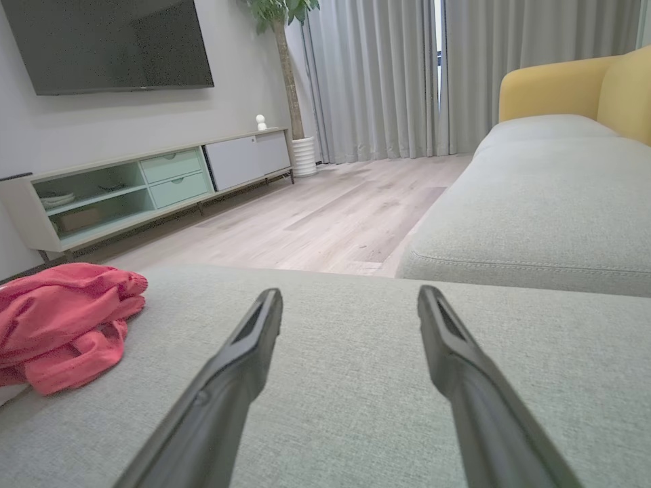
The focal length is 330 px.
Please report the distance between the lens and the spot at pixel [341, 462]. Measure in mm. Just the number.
168

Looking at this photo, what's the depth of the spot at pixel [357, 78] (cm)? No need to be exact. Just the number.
357

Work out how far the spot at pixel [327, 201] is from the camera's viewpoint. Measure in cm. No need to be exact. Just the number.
235

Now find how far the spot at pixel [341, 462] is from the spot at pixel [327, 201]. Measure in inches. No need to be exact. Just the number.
87

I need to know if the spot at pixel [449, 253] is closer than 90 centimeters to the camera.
yep

